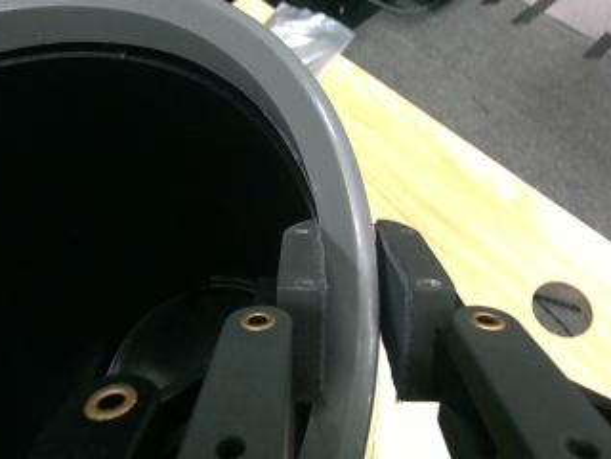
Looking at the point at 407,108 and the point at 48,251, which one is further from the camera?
the point at 407,108

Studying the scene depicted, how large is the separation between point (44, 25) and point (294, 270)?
0.153 meters

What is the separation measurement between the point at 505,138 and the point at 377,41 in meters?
0.554

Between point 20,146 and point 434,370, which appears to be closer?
point 434,370

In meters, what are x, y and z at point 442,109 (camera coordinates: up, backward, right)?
(0.368, -1.266, 0.421)

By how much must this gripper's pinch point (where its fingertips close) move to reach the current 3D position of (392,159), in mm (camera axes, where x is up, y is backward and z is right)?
(80, -327, 81)

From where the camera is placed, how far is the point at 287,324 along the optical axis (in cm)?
6.8

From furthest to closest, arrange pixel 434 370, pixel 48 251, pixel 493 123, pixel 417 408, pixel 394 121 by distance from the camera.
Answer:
1. pixel 493 123
2. pixel 394 121
3. pixel 417 408
4. pixel 48 251
5. pixel 434 370

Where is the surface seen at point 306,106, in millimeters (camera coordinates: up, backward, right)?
(31, -106, 0)

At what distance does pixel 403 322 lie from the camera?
76 millimetres

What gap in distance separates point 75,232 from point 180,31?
12.4 cm

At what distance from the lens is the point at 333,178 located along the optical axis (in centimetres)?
9.5

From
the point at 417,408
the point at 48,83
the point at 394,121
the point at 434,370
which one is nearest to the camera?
the point at 434,370

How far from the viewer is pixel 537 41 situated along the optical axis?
134.9 cm

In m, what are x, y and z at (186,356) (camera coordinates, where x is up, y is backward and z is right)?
(-0.070, -0.230, -0.066)

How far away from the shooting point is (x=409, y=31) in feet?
4.664

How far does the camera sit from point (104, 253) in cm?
22.2

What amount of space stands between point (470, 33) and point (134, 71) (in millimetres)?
1502

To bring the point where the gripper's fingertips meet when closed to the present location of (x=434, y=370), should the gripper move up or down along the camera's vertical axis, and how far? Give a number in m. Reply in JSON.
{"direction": "down", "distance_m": 0.019}

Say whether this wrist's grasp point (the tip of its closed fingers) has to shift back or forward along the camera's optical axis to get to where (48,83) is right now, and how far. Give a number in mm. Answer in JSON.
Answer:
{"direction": "forward", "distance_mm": 62}

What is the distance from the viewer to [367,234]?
90mm

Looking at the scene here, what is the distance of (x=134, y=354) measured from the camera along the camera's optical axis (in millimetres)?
234

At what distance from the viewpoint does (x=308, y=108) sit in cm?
10.5

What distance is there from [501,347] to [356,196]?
44 mm

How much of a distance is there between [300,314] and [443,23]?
1603 millimetres

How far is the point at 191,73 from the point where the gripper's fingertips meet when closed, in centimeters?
10.0

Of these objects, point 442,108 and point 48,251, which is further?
point 442,108
